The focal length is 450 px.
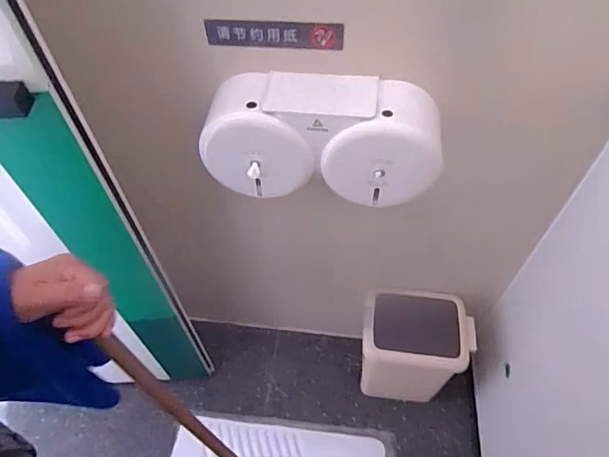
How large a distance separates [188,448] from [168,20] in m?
1.075

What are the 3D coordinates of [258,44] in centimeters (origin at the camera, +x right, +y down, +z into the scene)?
(-6.6, -26.4, 64.5)

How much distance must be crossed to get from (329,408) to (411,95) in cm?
94.9

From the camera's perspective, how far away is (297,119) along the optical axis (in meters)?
0.625

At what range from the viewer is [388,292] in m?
1.130

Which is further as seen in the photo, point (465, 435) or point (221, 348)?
point (221, 348)

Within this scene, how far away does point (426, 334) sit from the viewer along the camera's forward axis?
1.052 metres

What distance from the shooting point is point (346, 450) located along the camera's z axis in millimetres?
1222

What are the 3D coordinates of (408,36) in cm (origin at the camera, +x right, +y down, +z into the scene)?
(14.4, -26.6, 62.1)

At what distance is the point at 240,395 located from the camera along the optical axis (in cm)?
129.4

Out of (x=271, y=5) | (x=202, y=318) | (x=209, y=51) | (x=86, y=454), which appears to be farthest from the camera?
(x=202, y=318)

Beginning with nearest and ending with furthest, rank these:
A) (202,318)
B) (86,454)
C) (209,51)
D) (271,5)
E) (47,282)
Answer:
(47,282) < (271,5) < (209,51) < (86,454) < (202,318)

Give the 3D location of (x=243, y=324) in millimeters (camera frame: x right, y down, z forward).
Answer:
(-198, 308, 1447)

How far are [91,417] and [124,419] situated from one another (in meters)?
0.091

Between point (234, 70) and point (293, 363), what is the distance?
930mm

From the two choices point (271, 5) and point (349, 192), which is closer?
point (271, 5)

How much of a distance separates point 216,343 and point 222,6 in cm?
104.6

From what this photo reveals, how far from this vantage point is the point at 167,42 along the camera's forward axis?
64.6cm

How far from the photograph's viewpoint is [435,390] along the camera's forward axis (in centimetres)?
119.3

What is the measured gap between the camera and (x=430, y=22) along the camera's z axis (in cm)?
59.8

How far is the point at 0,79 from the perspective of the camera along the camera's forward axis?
50.2cm

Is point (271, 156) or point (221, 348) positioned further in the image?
point (221, 348)

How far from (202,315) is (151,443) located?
392mm
